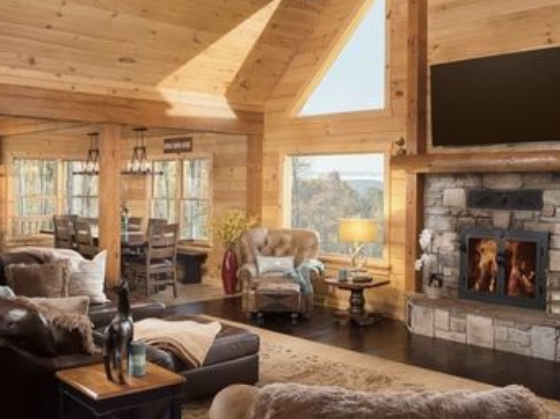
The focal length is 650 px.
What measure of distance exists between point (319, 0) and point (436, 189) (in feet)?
9.35

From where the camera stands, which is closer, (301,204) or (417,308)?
(417,308)

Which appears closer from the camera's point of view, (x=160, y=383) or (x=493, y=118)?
(x=160, y=383)

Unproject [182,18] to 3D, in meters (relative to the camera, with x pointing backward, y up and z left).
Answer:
(-6.80, 2.03, 1.04)

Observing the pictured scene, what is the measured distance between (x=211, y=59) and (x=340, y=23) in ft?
5.46

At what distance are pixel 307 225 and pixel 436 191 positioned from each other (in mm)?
2099

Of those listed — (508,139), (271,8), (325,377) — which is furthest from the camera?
(271,8)

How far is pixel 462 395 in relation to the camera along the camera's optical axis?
191cm

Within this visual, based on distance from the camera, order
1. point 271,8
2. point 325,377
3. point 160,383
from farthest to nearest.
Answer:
point 271,8 > point 325,377 > point 160,383

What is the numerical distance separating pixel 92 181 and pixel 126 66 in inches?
219

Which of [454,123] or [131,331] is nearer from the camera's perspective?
[131,331]

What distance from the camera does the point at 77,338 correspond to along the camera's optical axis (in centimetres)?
331

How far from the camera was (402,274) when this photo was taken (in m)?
7.34

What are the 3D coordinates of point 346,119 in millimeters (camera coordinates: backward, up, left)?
(-7890, 1100, -815)

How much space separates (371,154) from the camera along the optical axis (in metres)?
7.80

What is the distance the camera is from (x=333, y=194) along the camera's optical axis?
829 cm

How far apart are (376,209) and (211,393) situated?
13.1 feet

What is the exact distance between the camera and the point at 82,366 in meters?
3.20

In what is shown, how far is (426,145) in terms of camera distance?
7048 mm

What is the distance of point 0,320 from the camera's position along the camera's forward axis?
125 inches

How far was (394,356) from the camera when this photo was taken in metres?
5.78

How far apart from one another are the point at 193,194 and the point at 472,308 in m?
5.46

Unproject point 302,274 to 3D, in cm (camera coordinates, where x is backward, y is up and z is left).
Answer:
(-736, -73, -26)
